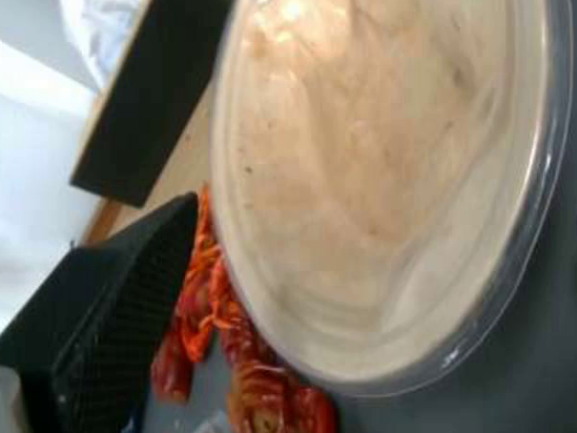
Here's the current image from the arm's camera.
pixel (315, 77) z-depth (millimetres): 227
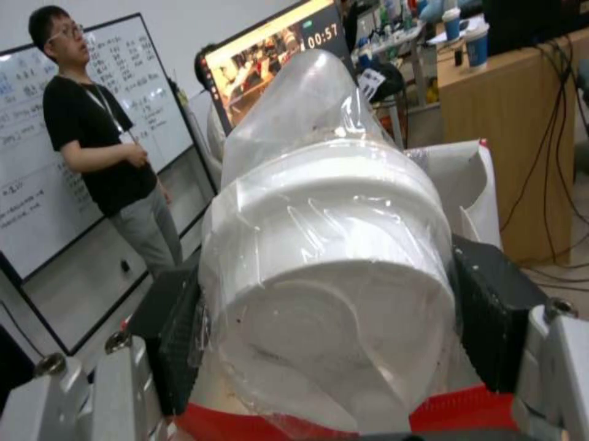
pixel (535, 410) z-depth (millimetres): 80
